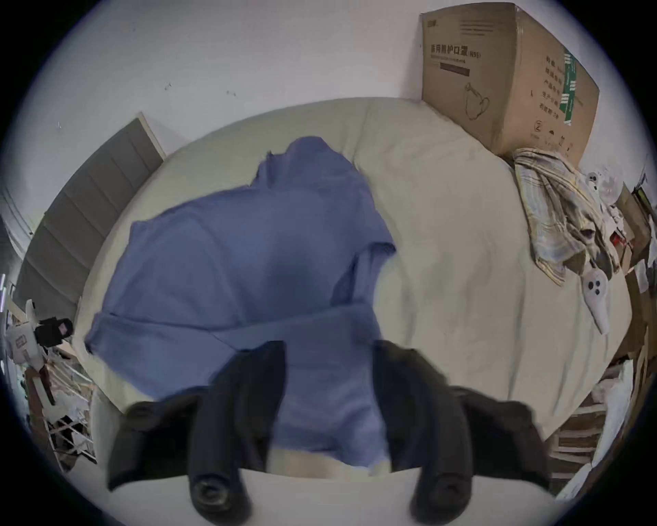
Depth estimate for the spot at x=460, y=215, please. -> Roughly 25 centimeters from the viewpoint.
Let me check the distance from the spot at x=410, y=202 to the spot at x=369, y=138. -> I'd say 25 centimeters.
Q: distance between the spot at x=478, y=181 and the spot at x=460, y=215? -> It comes to 13 centimeters.
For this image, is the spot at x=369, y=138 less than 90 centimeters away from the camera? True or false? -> True
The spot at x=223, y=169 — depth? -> Approximately 43 centimeters.
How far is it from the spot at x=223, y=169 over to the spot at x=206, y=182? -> Roughly 6 centimeters in a straight line.
